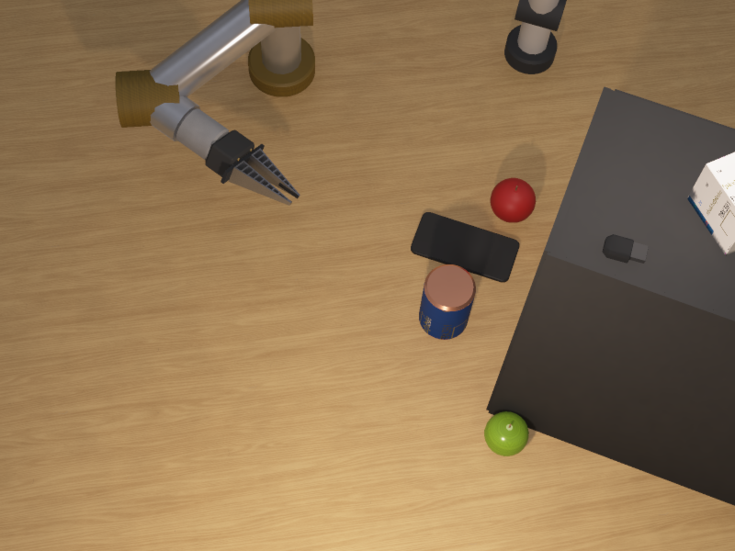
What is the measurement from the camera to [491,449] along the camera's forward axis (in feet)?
5.476

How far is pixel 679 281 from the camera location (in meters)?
1.263

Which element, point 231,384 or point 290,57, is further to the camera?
point 290,57

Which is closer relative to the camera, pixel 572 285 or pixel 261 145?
pixel 572 285

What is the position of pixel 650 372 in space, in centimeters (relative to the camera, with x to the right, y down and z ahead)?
(33.7, 11.6, 141.8)

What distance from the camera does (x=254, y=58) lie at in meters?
1.940

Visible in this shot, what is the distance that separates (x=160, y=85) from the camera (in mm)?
1740

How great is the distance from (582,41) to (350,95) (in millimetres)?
412

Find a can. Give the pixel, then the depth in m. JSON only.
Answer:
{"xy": [446, 301], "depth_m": 1.674}

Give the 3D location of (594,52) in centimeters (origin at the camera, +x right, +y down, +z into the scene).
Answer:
(38.5, -37.8, 201.3)

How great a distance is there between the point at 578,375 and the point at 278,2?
0.676 meters

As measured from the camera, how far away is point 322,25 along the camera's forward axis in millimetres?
2019

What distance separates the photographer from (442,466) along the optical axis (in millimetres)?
1680

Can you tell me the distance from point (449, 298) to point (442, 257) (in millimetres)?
156

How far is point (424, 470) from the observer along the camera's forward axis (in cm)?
167.7

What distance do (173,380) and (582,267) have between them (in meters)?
0.703

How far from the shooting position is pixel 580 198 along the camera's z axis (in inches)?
51.35

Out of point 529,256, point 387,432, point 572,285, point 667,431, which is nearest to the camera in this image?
point 572,285
